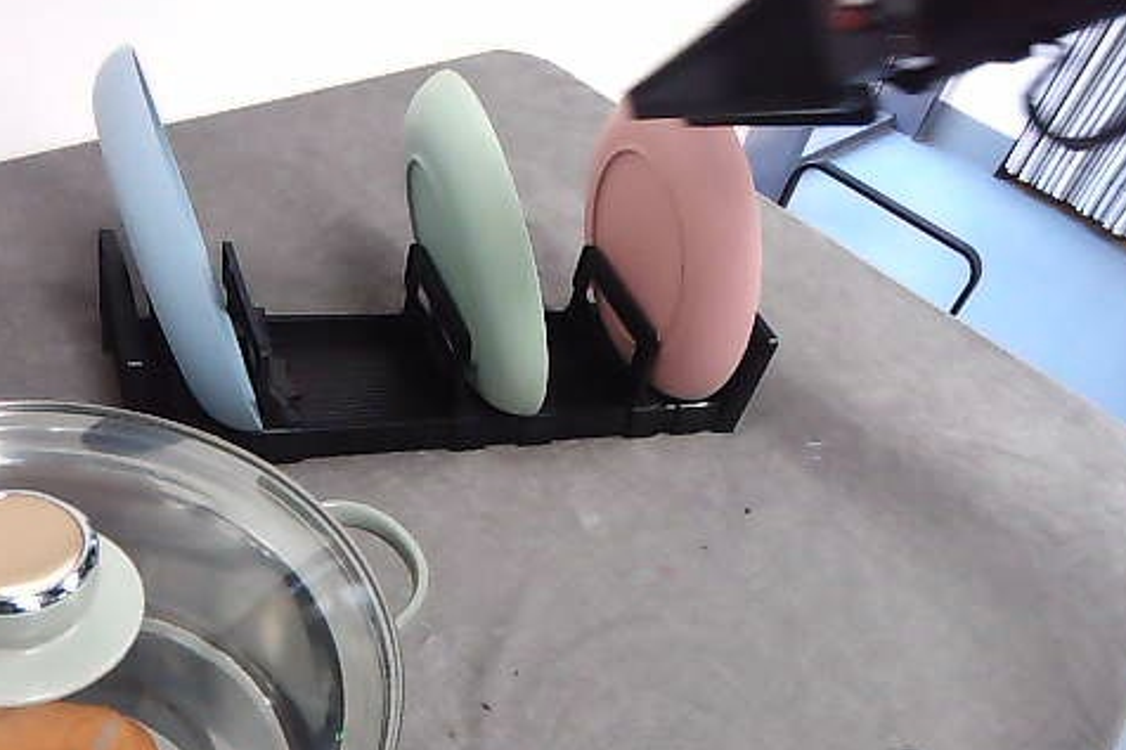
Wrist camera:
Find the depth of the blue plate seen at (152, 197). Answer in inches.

Approximately 19 inches.

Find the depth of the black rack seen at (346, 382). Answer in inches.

Approximately 27 inches.

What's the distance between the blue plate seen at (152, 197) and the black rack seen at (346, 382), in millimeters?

Approximately 218 millimeters.

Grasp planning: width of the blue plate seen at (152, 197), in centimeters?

Approximately 3 centimeters.

